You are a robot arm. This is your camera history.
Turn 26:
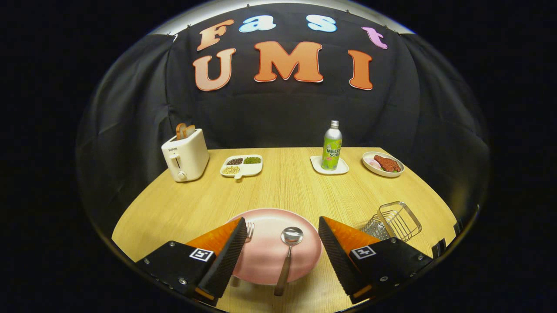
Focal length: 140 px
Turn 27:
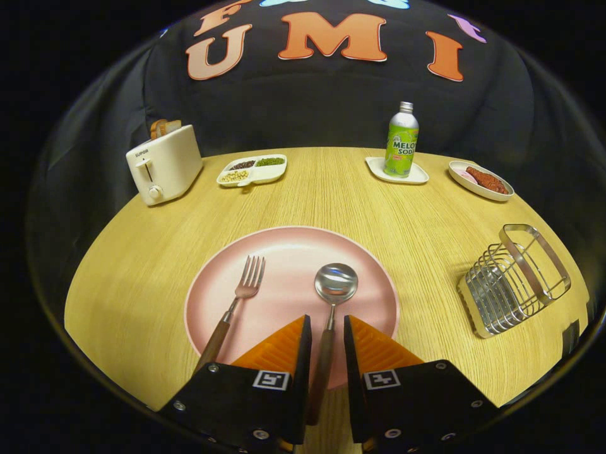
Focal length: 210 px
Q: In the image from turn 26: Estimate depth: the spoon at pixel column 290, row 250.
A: The spoon at pixel column 290, row 250 sits 21.8 centimeters from the camera.
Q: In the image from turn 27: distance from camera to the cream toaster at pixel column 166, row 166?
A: Measured from the camera, the cream toaster at pixel column 166, row 166 is 33.1 centimeters away.
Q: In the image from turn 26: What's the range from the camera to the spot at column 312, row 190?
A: From the lens, the spot at column 312, row 190 is about 39.7 centimeters away.
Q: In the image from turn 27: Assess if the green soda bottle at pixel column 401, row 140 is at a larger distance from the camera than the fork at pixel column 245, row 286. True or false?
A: True.
